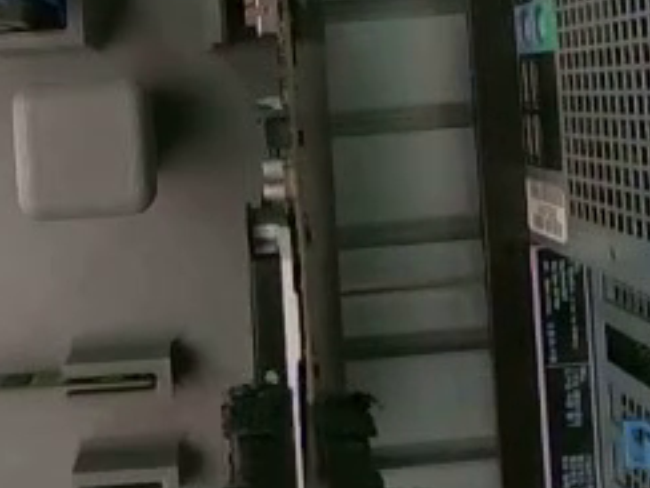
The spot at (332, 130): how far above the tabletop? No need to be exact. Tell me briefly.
It's 0 cm up.
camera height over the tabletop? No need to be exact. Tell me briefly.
It's 37 cm up.
